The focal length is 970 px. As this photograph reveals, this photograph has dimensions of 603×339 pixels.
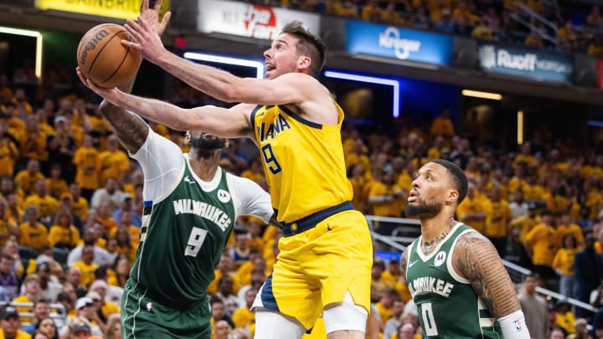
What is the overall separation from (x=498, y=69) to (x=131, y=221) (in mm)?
13593

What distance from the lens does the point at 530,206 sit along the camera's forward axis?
19125 mm

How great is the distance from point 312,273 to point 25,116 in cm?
1213

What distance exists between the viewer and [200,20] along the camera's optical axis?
20391 mm

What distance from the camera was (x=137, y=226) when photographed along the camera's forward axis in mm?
13648

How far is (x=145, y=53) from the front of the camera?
496 cm

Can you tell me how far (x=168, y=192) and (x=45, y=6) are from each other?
42.2ft

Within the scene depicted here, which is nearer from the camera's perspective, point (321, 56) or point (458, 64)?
point (321, 56)

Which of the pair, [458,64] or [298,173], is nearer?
[298,173]

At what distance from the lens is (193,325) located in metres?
6.63

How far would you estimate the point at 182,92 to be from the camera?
69.7 ft

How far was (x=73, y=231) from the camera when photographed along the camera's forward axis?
13023 millimetres

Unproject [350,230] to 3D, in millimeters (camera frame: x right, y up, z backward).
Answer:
(270, -337, -5344)

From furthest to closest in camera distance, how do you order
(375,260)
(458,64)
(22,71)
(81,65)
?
(458,64)
(22,71)
(375,260)
(81,65)

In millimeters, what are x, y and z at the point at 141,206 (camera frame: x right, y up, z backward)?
(-2263, -523, -13750)

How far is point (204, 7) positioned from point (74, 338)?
11713mm

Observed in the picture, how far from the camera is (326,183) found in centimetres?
536

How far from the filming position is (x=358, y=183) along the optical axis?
16906mm

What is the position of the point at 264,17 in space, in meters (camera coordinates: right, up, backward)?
(-0.80, 3.25, -20.80)

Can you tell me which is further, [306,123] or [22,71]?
[22,71]

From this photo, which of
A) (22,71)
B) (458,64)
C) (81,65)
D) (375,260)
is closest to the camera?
(81,65)

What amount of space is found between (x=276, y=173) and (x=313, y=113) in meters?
0.39

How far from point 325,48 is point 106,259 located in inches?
295
